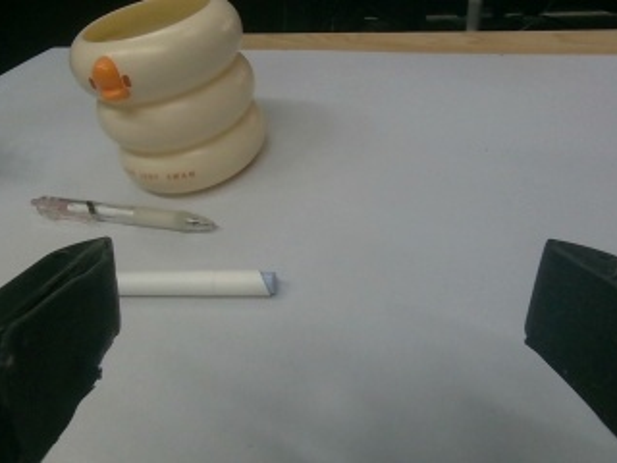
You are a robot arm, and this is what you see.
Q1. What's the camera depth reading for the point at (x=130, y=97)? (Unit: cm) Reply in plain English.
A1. Along the camera's viewing axis, the point at (x=130, y=97) is 21.5 centimetres out.

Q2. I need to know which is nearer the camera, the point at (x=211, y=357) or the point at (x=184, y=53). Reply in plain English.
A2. Between the point at (x=211, y=357) and the point at (x=184, y=53), the lens is nearest to the point at (x=211, y=357).

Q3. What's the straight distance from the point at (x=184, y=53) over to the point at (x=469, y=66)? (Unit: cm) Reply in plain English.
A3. A straight line from the point at (x=184, y=53) to the point at (x=469, y=66) would be 23.1 centimetres long.

